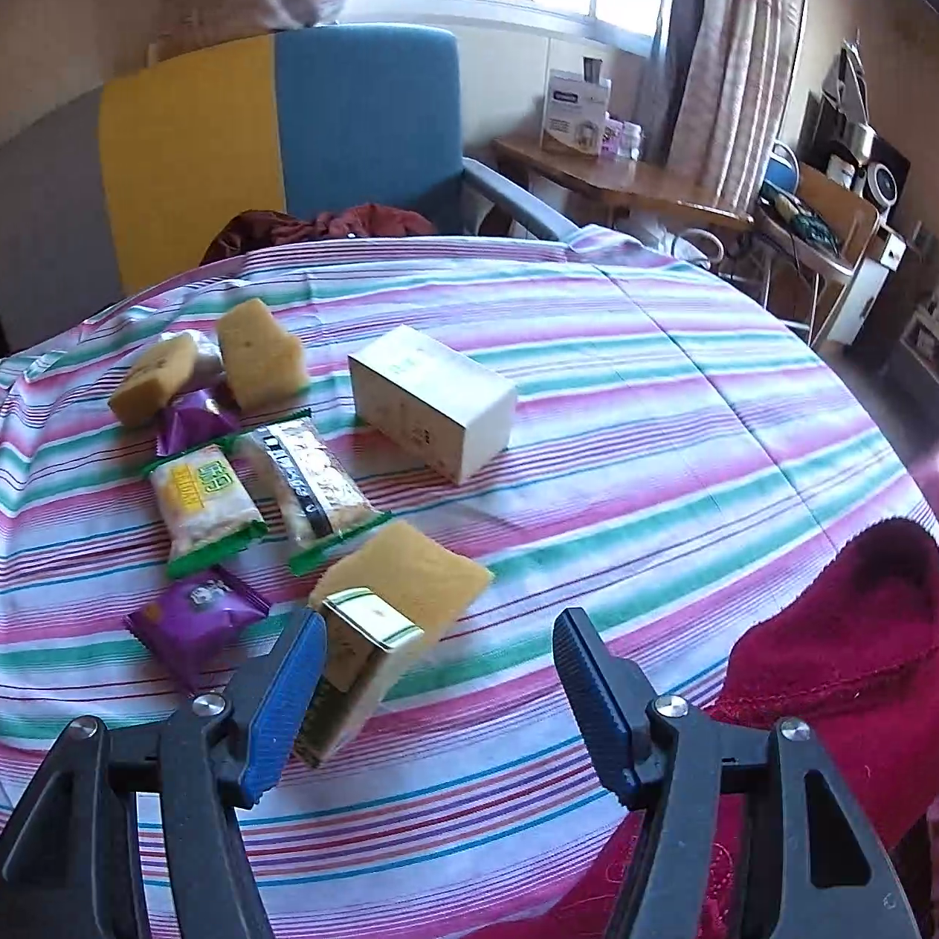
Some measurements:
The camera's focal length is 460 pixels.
Query: will need to grip the white box at pixel (438, 404), how wide is it
Result: It measures about 6.9 centimeters.
Query: Checking: how far is the purple packet at pixel (207, 608) from my camera right now?
Result: Looks like 18.8 centimeters.
Query: Estimate the actual length of the white box at pixel (438, 404).
Result: Looks like 11.1 centimeters.
Query: Estimate depth: the white box at pixel (438, 404).
Result: Approximately 24.7 centimeters.
Query: The purple packet at pixel (207, 608) from the white box at pixel (438, 404), distance?
Result: ~15.9 centimeters
